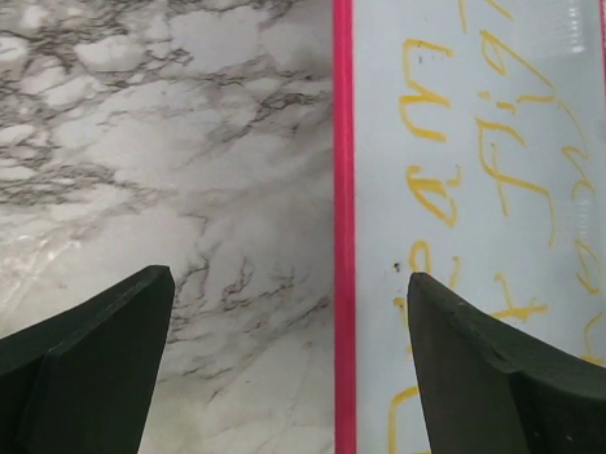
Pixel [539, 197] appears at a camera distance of 274 mm.
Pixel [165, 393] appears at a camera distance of 312 mm.
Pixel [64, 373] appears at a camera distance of 87 mm.
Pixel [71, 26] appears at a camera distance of 306 mm.
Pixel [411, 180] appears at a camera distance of 196 mm.
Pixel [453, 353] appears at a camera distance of 103 mm.
